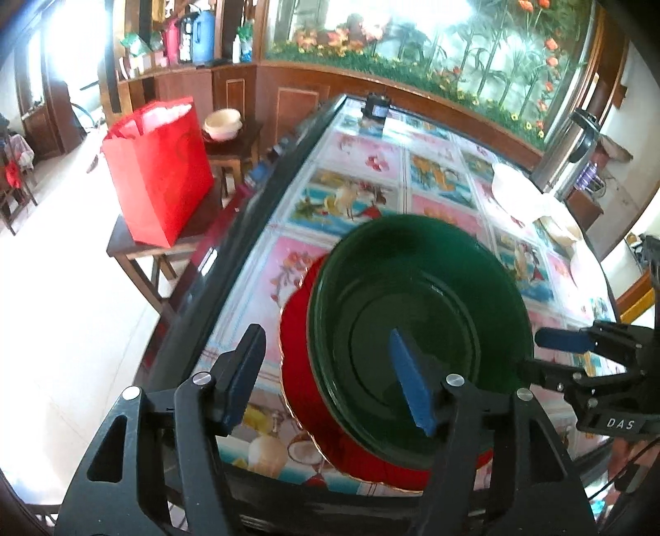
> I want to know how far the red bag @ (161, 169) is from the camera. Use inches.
Roughly 15.6 in
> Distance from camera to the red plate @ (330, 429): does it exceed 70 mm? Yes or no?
Yes
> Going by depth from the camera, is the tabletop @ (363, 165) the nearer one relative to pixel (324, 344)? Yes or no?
No
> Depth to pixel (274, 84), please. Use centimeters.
Roughly 108.3 cm
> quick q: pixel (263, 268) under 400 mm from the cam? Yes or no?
Yes
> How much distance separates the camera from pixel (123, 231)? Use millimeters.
Roughly 544 mm
